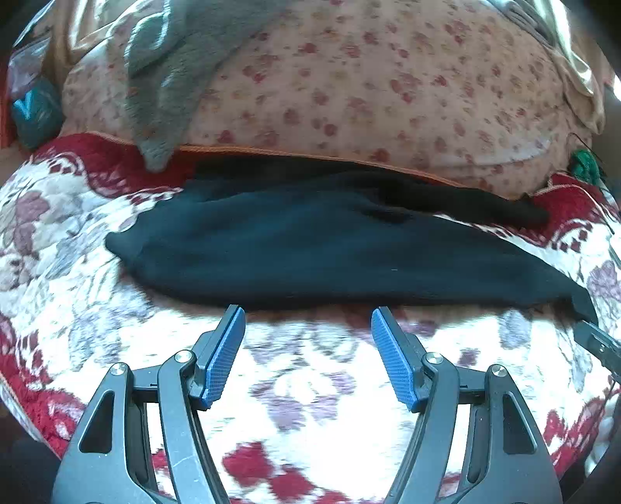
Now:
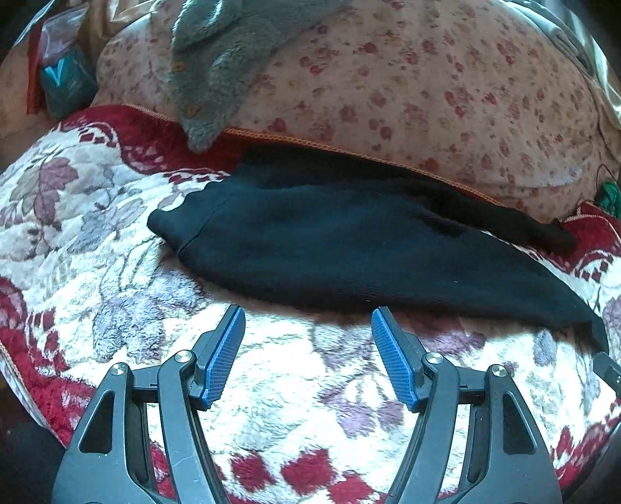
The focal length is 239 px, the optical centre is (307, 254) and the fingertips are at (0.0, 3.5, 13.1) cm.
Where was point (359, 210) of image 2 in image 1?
[299, 210]
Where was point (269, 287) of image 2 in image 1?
[210, 292]
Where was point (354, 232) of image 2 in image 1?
[294, 232]
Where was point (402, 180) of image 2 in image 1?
[348, 175]
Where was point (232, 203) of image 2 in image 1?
[174, 218]
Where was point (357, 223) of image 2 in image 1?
[296, 223]
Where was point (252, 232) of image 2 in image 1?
[193, 243]
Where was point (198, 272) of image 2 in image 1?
[148, 285]
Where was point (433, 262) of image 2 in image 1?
[383, 253]
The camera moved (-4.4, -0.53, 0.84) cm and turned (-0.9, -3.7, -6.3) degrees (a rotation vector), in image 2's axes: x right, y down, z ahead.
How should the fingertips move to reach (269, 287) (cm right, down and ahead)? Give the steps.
Same point in image 1: (210, 292)
Lens distortion: too large to triangulate
Depth by eye ≈ 15.9 cm
Right of the camera = (x - centre x) * depth / focal length = (269 - 307) * 15.9 / 239 = -2.5 cm
Down from the camera = (y - centre y) * depth / focal length = (287 - 254) * 15.9 / 239 = 2.2 cm
From the fingertips = (right, down, depth) - fingertips = (-2.5, 2.2, 15.9) - (0.0, 3.5, 13.1) = (-2.5, -1.3, 2.8) cm
Between the fingers? no
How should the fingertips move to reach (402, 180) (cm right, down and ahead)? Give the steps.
Same point in image 1: (348, 175)
Lens distortion: too large to triangulate
Depth by eye ≈ 27.0 cm
Right of the camera ≈ 11.7 cm
Down from the camera ≈ -9.1 cm
From the fingertips = (right, down, depth) - fingertips = (11.7, -9.1, 27.0) - (0.0, 3.5, 13.1) = (11.7, -12.6, 13.9) cm
Between the fingers? no
